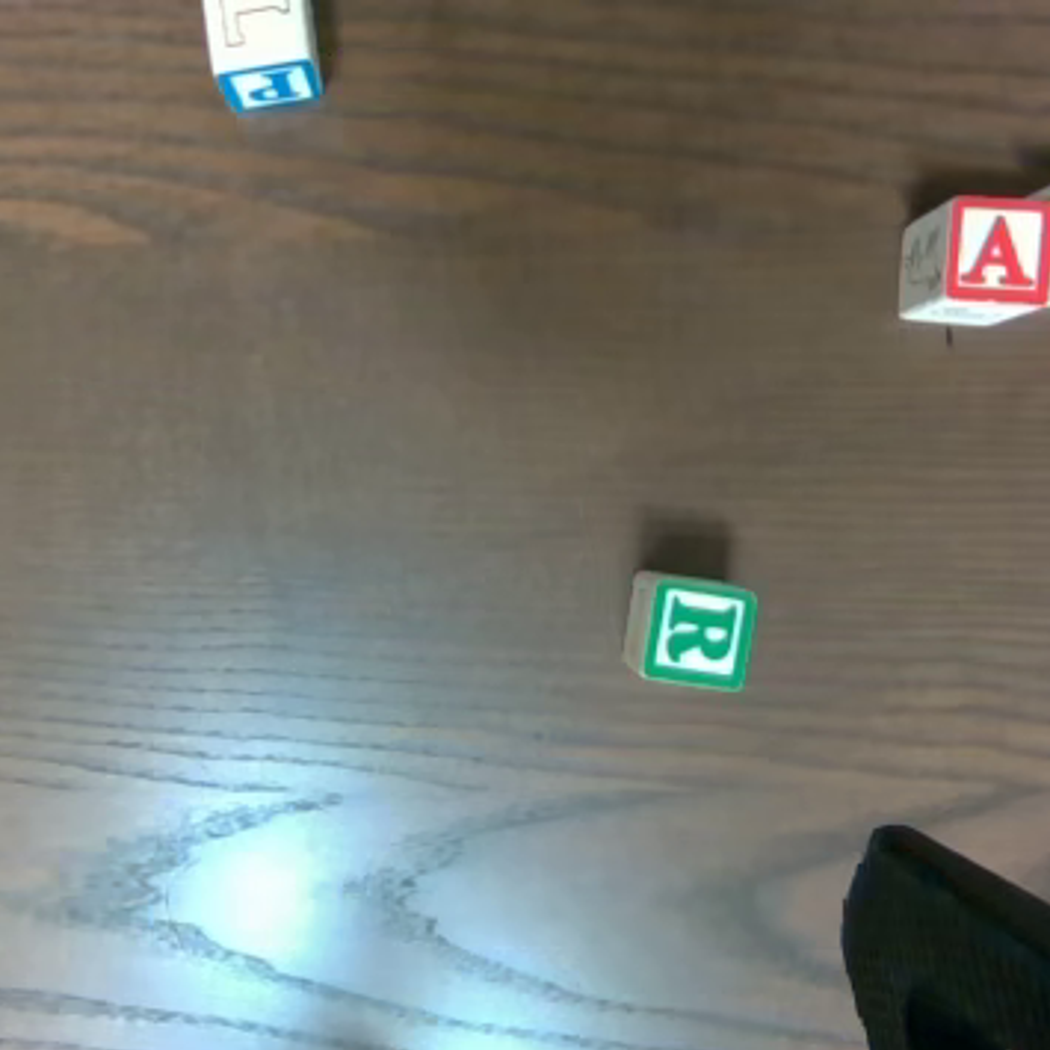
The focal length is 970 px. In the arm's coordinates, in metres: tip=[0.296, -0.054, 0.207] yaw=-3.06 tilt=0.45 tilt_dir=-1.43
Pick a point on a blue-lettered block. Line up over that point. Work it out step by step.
Blue-lettered block: pixel (255, 57)
Spot straight below the gripper: (412, 632)
Offset right in the image ≈ -0.048 m
Offset up in the image ≈ 0.171 m
Image right, in the arm's axes = (cos(yaw), sin(yaw)) = (cos(-3.06), sin(-3.06)) = (-0.997, -0.082)
Image up, in the arm's axes = (-sin(yaw), cos(yaw)) = (0.082, -0.997)
Move = offset right * image right + offset up * image up = -0.048 * (-0.997, -0.082) + 0.171 * (0.082, -0.997) = (0.062, -0.167) m
New position = tip + move = (0.296, -0.054) + (0.062, -0.167) = (0.358, -0.221) m
Distance to move = sqrt(0.062^2 + (-0.167)^2) = 0.178 m
Lined up before the move (within 0.02 m)? 0.178 >= 0.02, so no
